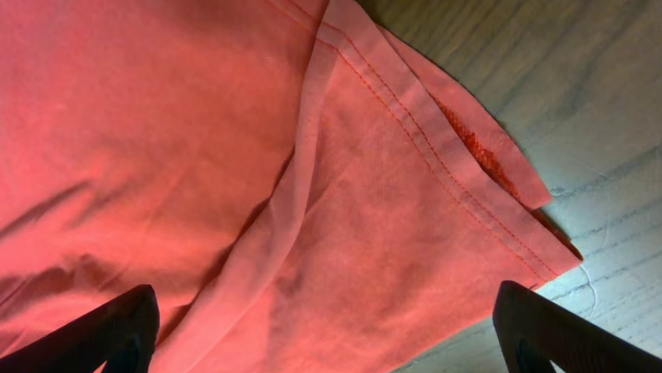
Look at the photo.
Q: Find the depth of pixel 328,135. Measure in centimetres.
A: Around 17.4 cm.
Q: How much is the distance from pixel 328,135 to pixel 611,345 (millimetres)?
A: Around 132 mm.
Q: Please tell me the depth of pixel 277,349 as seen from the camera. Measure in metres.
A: Around 0.230 m.
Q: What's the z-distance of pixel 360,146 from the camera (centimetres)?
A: Around 17.3 cm.
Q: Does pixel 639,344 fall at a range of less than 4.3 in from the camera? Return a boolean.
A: False
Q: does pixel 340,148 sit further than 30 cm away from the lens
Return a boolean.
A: False
